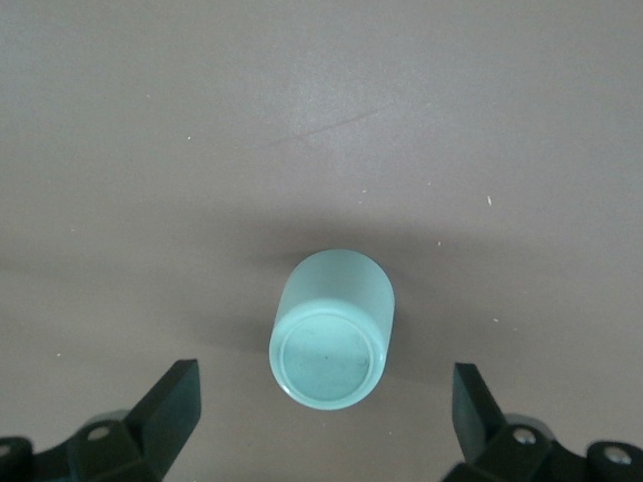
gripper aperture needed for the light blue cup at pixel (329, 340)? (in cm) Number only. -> 5.5
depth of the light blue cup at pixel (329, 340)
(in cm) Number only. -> 20.2
